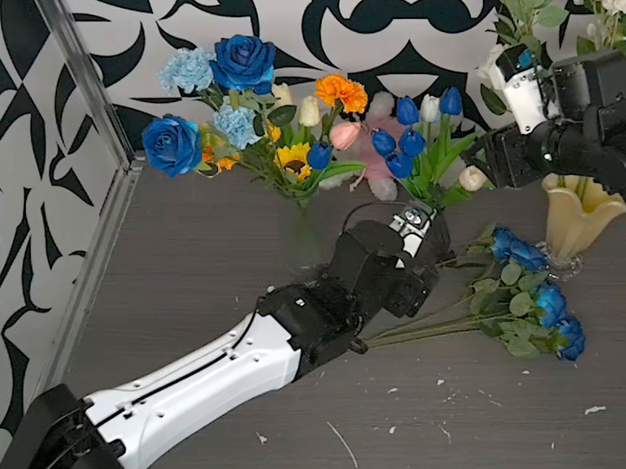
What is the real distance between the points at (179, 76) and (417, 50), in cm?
49.3
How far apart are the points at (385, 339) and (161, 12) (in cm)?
67.9
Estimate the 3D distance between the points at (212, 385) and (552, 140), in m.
0.407
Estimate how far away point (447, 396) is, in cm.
90.7
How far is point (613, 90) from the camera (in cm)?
53.8
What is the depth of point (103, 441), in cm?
42.7
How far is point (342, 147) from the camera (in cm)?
82.9
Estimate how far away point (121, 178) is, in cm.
125.1
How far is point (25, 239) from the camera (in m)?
0.944
